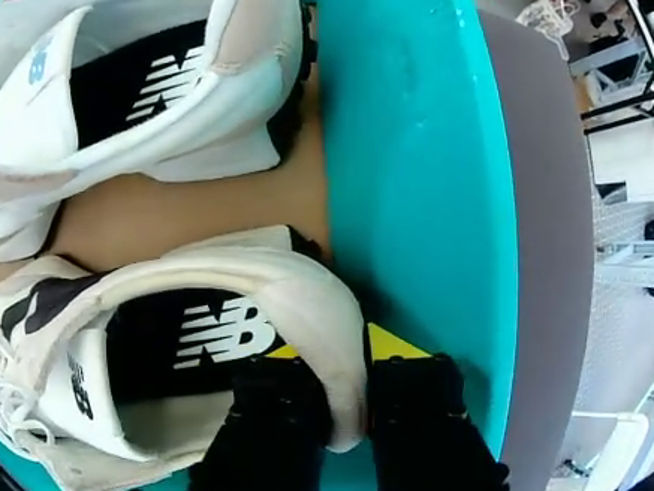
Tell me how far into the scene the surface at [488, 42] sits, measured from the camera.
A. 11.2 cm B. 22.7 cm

B.

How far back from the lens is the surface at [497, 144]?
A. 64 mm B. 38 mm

A.

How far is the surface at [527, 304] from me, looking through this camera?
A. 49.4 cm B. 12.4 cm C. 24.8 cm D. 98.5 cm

C.

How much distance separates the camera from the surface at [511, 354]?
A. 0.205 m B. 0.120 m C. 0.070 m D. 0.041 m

C.

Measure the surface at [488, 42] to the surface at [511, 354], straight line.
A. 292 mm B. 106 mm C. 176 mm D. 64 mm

A.

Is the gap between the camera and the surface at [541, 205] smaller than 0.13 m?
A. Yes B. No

B.

